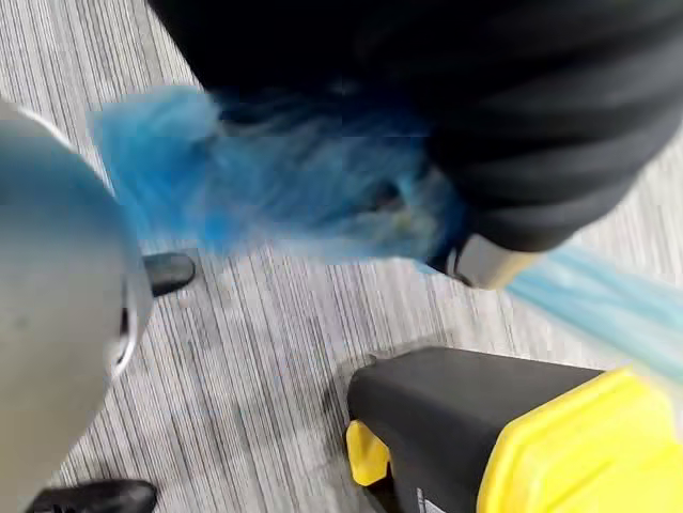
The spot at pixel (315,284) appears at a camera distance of 65.4 cm.
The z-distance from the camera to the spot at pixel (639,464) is 31.7 cm.
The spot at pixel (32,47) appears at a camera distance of 50.5 cm.
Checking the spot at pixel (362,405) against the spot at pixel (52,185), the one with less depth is the spot at pixel (52,185).
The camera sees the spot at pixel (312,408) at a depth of 62.7 cm.
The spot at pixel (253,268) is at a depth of 60.9 cm.
